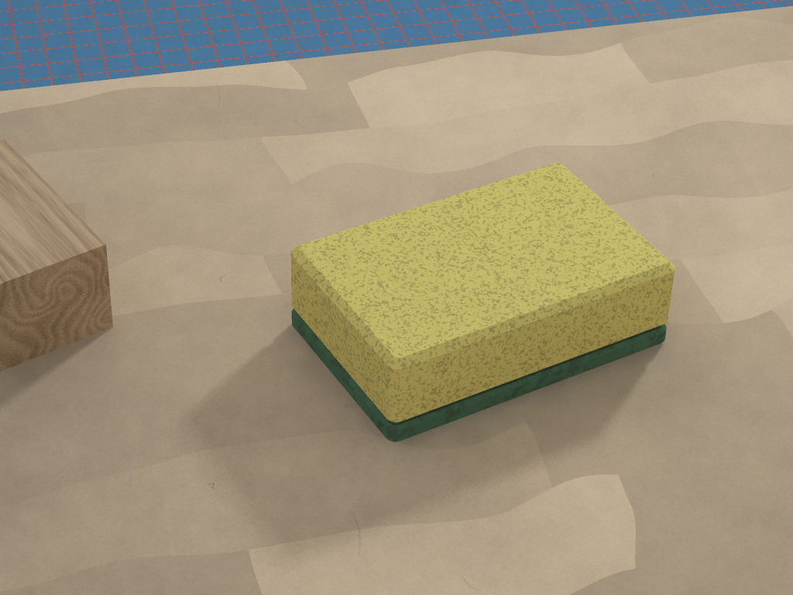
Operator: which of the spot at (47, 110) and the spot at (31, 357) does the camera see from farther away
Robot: The spot at (47, 110)
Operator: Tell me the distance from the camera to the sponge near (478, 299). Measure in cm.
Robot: 53.0 centimetres
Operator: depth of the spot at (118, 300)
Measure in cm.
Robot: 57.2 centimetres
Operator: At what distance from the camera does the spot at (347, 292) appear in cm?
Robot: 53.1 centimetres
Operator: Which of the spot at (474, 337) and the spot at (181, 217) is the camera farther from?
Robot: The spot at (181, 217)
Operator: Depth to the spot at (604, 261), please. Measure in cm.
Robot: 54.5 centimetres
